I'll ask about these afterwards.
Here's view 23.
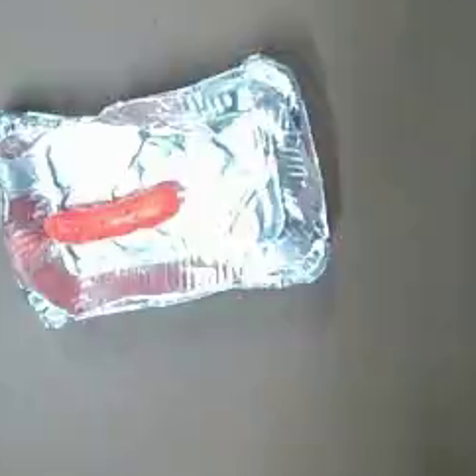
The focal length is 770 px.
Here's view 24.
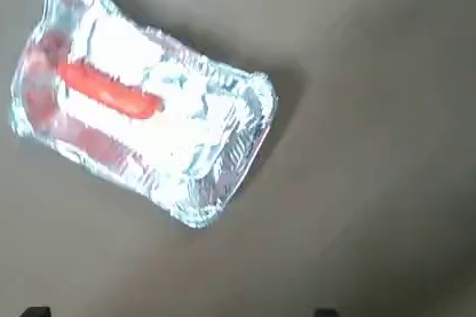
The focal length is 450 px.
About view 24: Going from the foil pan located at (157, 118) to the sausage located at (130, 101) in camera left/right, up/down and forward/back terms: 2.6 cm to the left, 1.6 cm up and 0.7 cm back.
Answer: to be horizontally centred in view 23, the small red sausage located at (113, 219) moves right.
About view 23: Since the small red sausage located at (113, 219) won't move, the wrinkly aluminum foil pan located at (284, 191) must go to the left in the image to meet it.
